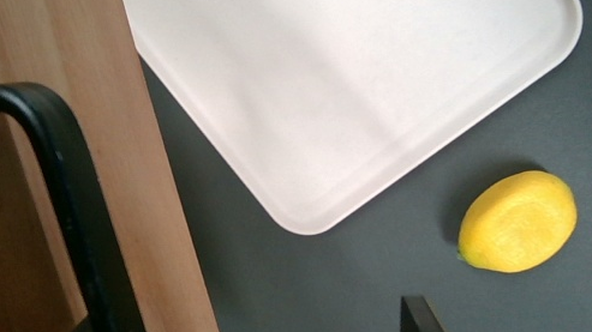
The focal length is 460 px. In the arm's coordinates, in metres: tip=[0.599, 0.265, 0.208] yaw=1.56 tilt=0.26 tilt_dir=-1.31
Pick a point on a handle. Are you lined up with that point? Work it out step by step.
Handle: pixel (79, 206)
Spot straight below the gripper: (349, 157)
Error right in the picture ~ -0.031 m
Error up in the picture ~ 0.047 m (measured parallel to the ground, though from here the point appears below the landing spot)
Picture right, in the arm's axes = (cos(yaw), sin(yaw)) = (cos(1.56), sin(1.56)) = (0.011, 1.000)
Picture up, in the arm's axes = (-sin(yaw), cos(yaw)) = (-1.000, 0.011)
Move = error right * picture right + error up * picture up = -0.031 * (0.011, 1.000) + 0.047 * (-1.000, 0.011) = (-0.047, -0.030) m
New position = tip + move = (0.599, 0.265) + (-0.047, -0.030) = (0.552, 0.235) m
Distance to move = sqrt((-0.047)**2 + (-0.030)**2) = 0.056 m
Lined up (within 0.02 m)? 0.056 >= 0.02, so no
